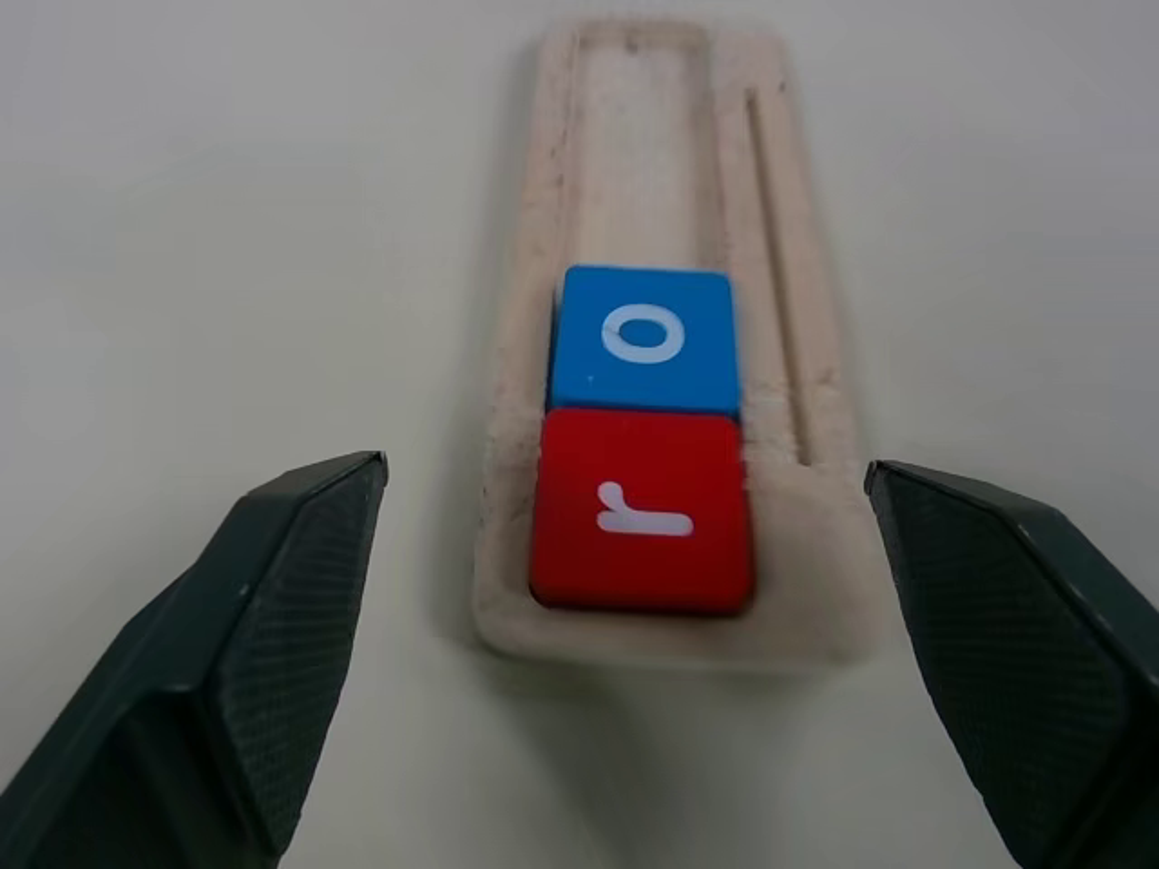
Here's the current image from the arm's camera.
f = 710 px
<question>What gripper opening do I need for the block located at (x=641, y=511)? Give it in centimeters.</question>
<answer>3.1</answer>
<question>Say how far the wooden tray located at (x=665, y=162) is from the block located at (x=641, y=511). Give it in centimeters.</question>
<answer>9.3</answer>
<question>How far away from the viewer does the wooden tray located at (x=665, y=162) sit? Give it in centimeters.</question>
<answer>16.0</answer>
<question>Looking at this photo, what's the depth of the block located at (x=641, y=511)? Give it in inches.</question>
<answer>4.1</answer>
